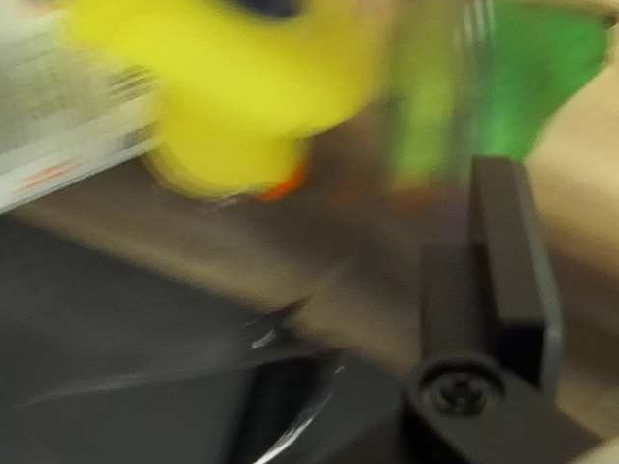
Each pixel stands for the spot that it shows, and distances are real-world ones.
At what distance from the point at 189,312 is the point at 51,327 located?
0.07 metres

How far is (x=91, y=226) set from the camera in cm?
54.2

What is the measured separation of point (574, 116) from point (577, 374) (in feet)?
0.56

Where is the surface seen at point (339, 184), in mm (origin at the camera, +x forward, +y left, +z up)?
(494, -15, 23)

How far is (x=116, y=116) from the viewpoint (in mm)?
331

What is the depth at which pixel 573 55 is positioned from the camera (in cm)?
38.7

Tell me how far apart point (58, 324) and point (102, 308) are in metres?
0.02

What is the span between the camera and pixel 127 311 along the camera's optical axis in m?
0.56

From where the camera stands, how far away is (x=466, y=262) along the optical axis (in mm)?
129

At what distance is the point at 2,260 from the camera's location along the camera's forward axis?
1.794 ft

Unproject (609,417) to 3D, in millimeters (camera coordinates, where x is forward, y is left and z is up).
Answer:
(571, -169, -104)

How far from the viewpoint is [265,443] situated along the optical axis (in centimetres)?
55.3

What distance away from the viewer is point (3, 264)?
0.55m

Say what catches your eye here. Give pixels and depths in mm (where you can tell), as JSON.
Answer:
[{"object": "green pear", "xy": [543, 74], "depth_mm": 375}, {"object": "yellow toy", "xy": [240, 47]}]

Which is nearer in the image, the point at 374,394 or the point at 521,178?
the point at 521,178

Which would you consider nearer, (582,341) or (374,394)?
(582,341)

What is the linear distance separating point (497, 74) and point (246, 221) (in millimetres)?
192

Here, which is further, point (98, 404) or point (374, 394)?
point (374, 394)
